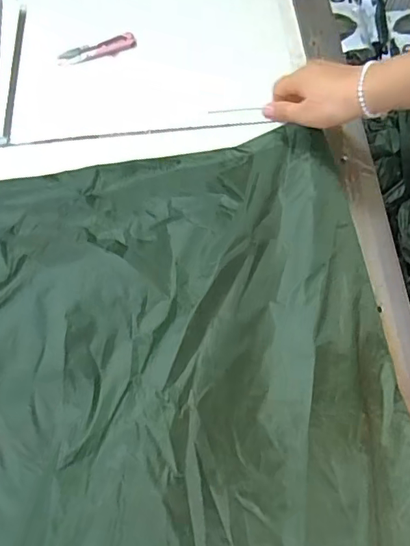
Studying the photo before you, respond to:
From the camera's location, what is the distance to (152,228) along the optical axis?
0.492m

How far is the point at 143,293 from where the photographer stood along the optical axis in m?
0.456

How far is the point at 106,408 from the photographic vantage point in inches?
16.17

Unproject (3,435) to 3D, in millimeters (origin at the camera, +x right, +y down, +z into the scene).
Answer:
(-180, 147, 403)

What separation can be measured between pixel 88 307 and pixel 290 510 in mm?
265

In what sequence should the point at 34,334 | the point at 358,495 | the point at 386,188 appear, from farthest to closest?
the point at 386,188, the point at 34,334, the point at 358,495

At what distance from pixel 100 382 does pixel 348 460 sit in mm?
240

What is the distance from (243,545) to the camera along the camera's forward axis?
36.4cm

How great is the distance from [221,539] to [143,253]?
10.90 inches

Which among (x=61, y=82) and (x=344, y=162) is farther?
(x=61, y=82)

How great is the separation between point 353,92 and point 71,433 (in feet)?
1.347

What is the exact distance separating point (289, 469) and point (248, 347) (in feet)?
0.381

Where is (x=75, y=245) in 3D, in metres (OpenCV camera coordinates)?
(-0.132, -0.026, 0.479)

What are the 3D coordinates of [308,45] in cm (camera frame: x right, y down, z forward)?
(13.7, -29.6, 63.5)

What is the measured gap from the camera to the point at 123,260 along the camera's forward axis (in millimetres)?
470

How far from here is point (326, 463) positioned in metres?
0.401

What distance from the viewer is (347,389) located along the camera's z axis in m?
0.433

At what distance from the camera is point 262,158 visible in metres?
0.533

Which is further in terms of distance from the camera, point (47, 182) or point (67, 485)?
point (47, 182)

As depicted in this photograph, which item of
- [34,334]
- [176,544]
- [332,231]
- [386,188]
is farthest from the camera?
[386,188]

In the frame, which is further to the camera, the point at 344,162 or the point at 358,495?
the point at 344,162

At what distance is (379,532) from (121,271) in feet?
1.127

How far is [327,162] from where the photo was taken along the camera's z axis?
53.6 centimetres
